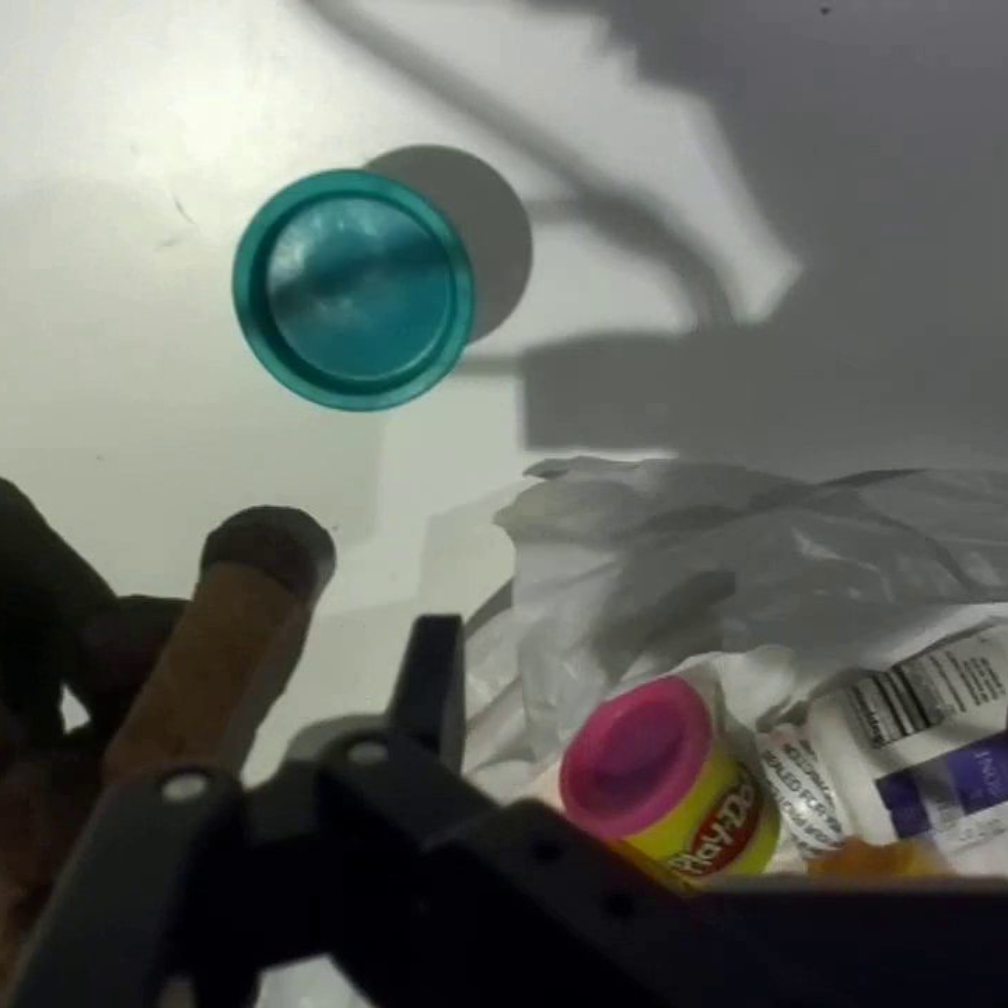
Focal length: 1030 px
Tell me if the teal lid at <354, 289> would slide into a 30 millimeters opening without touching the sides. no
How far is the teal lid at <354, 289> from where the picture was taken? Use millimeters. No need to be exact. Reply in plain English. The range from the camera to the teal lid at <354, 289> is 221 millimeters.
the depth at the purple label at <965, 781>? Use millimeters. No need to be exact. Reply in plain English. The purple label at <965, 781> is at a depth of 284 millimeters.
